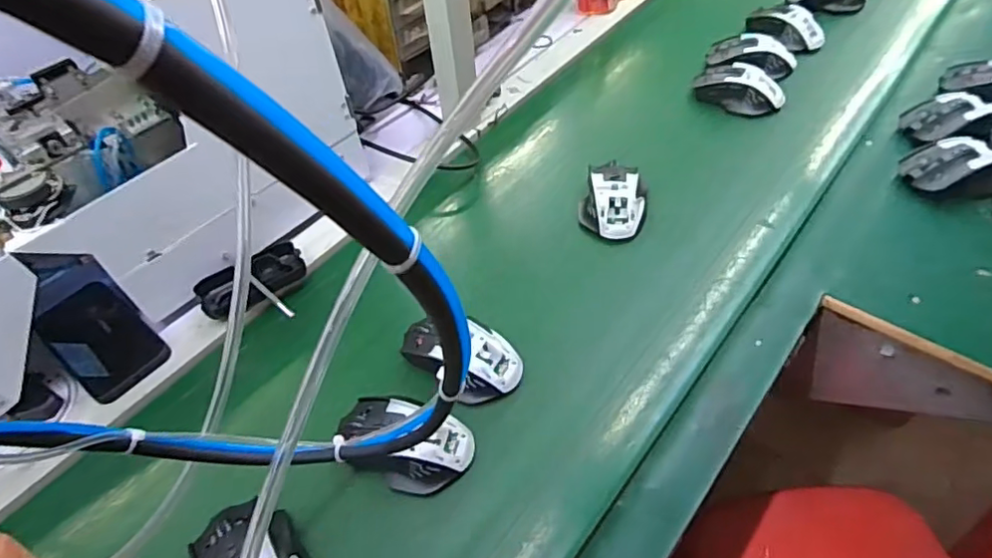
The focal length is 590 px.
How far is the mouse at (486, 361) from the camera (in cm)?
55.0
